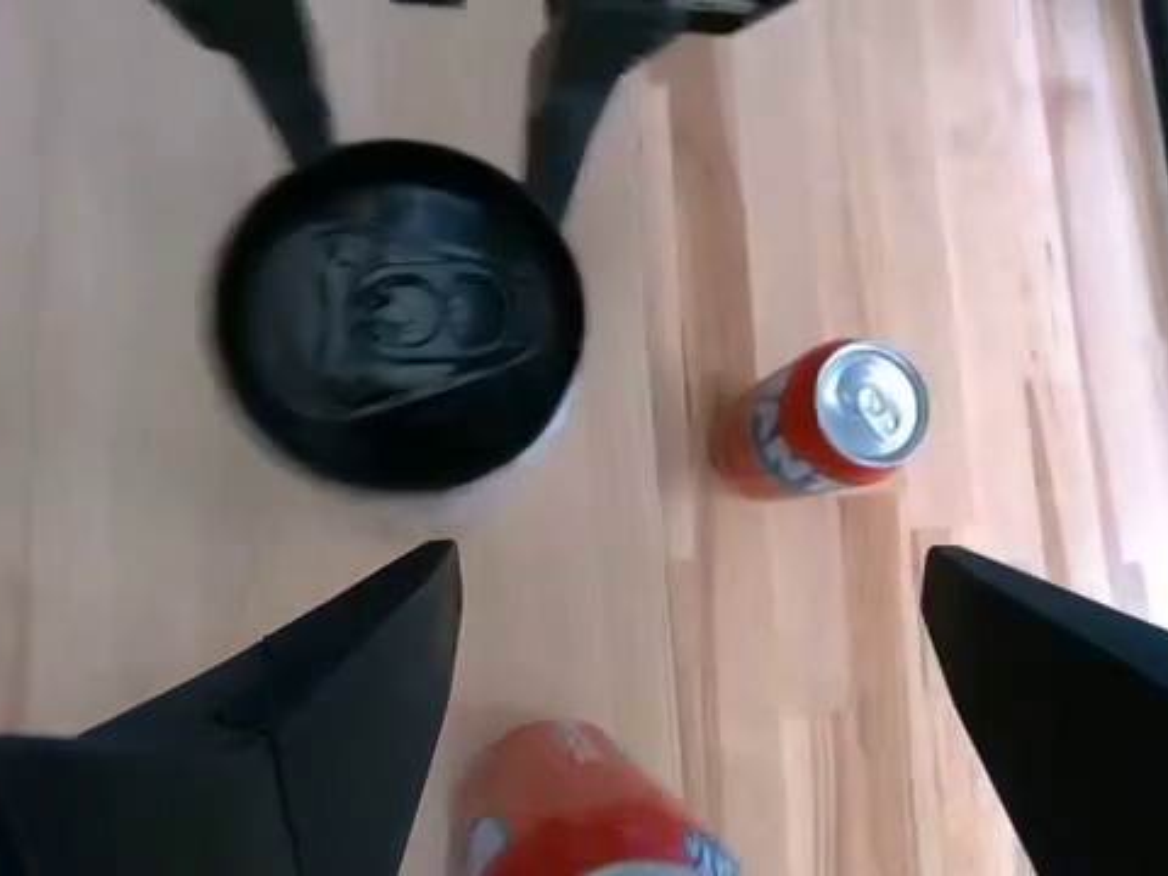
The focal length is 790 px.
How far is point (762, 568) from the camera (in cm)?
43.9
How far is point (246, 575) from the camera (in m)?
0.247
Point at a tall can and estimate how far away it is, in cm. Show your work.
Position in the image: (821, 429)
Edges: (785, 368), (860, 485)
Span in pixels = √((860 − 785)² + (485 − 368)²) = 139 px
Physical span ≈ 6.0 cm
Depth = focal length × physical span ÷ span in pixels = 790 × 6.0 ÷ 139 = 34.1 cm
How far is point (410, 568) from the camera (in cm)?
9.4
